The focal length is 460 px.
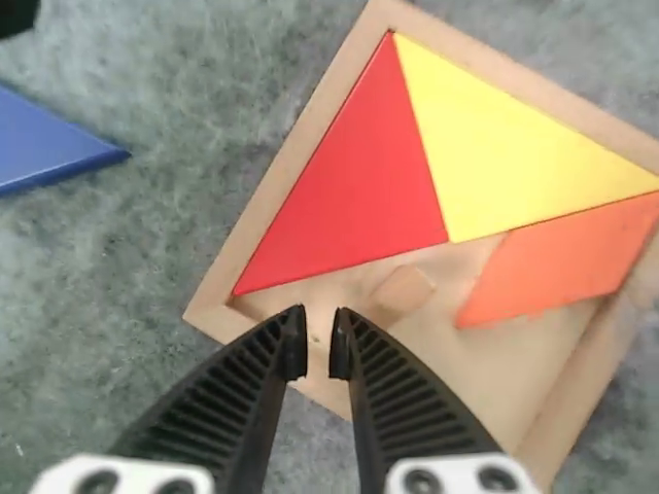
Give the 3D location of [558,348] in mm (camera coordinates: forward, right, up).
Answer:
(148, 69, -32)

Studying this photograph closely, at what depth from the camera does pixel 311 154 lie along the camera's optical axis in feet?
0.484

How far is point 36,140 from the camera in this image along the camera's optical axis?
5.92 inches

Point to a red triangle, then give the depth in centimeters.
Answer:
(351, 205), 14.5 centimeters

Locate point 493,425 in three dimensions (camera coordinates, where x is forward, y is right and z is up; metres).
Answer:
(0.147, 0.048, -0.056)

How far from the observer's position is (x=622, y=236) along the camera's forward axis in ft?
0.469

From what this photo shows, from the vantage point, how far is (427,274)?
14.6 cm

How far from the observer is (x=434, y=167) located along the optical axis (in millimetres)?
145

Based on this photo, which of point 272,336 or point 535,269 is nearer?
point 272,336

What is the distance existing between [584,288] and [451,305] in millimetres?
40

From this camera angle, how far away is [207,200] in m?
0.156

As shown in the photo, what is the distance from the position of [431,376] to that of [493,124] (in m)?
0.086

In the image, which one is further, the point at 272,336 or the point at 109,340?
the point at 109,340

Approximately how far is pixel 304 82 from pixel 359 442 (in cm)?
11.5

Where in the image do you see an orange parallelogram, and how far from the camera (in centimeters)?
(562, 261), 14.3 centimeters

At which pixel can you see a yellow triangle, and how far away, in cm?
[506, 155], 14.5 cm

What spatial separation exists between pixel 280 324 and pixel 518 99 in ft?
0.334

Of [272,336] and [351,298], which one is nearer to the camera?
[272,336]

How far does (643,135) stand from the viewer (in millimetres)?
144

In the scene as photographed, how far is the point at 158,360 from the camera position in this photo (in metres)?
0.153
